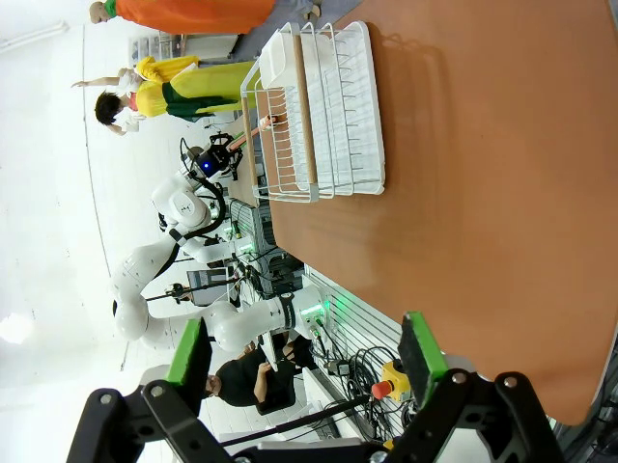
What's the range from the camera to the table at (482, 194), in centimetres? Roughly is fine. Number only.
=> 40
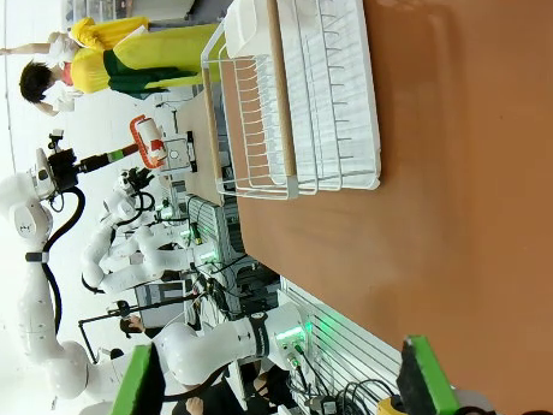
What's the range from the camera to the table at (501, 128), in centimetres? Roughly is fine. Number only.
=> 39
